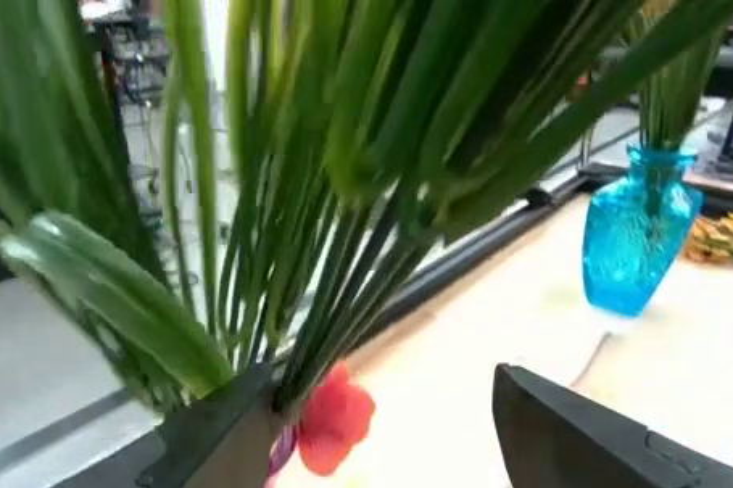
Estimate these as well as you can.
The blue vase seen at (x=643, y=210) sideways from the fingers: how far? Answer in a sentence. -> To be in line with the blue vase seen at (x=643, y=210), the fingertips should slide 21.1 centimetres to the right.
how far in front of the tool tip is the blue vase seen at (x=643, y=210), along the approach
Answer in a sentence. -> Counting only the direction the gripper points, the blue vase seen at (x=643, y=210) is ahead of the jaw tips by 28.0 centimetres.
